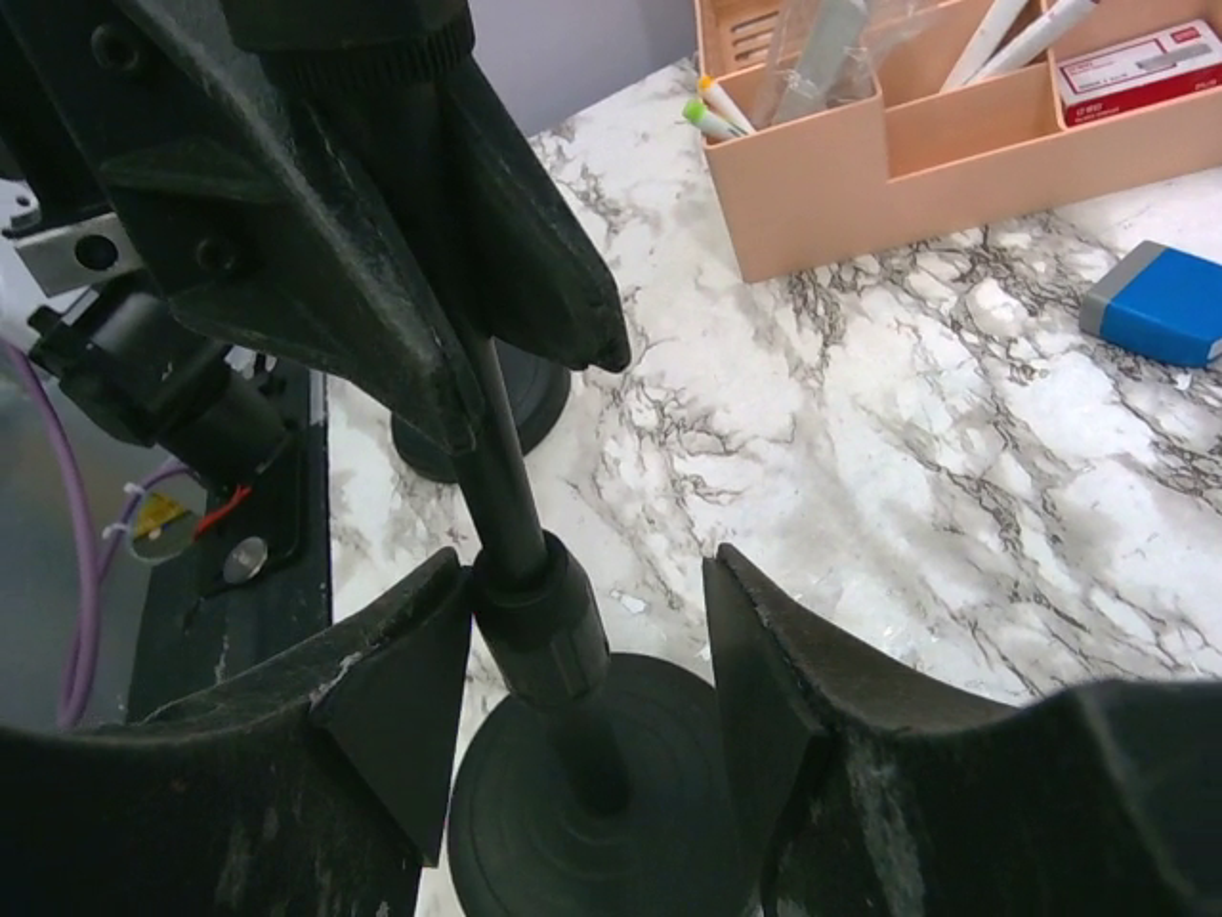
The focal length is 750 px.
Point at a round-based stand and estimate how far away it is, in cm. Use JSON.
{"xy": [531, 854], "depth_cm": 23.6}
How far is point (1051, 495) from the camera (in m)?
0.294
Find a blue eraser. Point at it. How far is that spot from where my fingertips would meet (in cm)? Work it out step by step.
Where the fingertips would meet: pixel (587, 562), depth ≈ 14.9 cm
Blue eraser: pixel (1156, 306), depth ≈ 30.1 cm
Ahead = object depth - fingertip depth = 30.1 - 14.9 = 15.2 cm
Right of the fingertips ≈ 22.6 cm
Down from the fingertips ≈ -8.4 cm
Straight-line distance = sqrt(ahead^2 + right^2 + down^2) = sqrt(15.2^2 + 22.6^2 + (-8.4)^2) = 28.5 cm
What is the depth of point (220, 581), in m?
0.430
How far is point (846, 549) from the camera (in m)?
0.311
